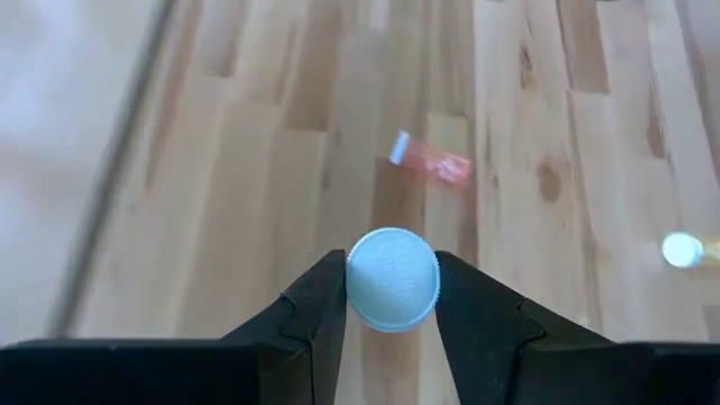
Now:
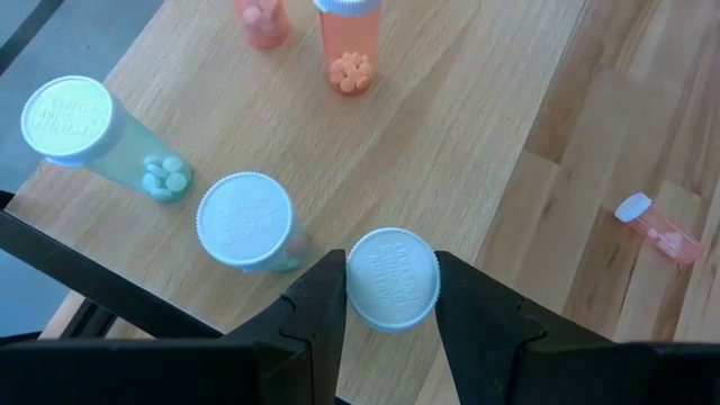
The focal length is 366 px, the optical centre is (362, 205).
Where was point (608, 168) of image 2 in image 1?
[374, 118]
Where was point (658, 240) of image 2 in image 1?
[437, 170]
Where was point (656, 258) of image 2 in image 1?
[441, 187]
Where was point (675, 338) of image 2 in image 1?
[479, 256]
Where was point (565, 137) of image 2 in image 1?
[325, 103]
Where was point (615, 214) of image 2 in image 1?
[391, 159]
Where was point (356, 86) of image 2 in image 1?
out of view
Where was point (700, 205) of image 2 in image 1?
[467, 125]
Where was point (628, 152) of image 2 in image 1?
[389, 97]
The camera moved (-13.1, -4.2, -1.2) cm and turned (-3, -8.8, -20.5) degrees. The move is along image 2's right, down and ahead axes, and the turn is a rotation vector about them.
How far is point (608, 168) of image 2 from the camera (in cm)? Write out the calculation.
In image 1: (374, 118)
Lens distortion: small
Without the rotation = (374, 118) rotated by (3, 8.8, 20.5) degrees = (465, 116)
Shift in x = 465 - 608 = -143 px
Pixels from centre = 465 - 362 = 103 px
Depth = (focal length × move right - pixels from centre × move ahead) / shift = (366 × (-13.1) - 103 × (-1.2)) / (-143) = (-4794.6 - (-123.6)) / (-143) = -4671 / (-143) = 32.7 cm
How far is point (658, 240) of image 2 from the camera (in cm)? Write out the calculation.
In image 1: (437, 170)
Lens distortion: small
Without the rotation = (437, 170) rotated by (3, 8.8, 20.5) degrees = (509, 189)
Shift in x = 509 - 658 = -149 px
Pixels from centre = 509 - 362 = 147 px
Depth = (focal length × move right - pixels from centre × move ahead) / shift = (366 × (-13.1) - 147 × (-1.2)) / (-149) = (-4794.6 - (-176.4)) / (-149) = -4618.2 / (-149) = 31.0 cm
